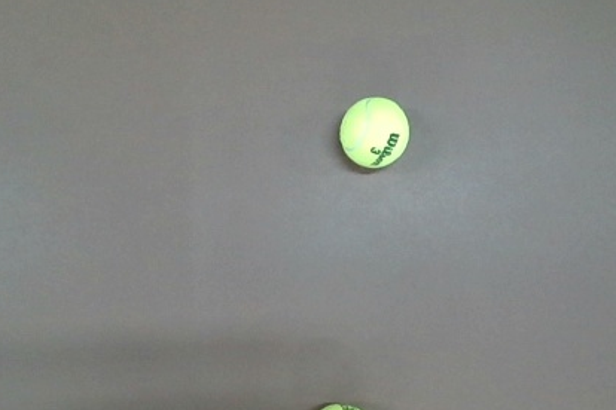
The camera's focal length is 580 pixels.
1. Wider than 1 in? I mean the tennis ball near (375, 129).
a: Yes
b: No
a
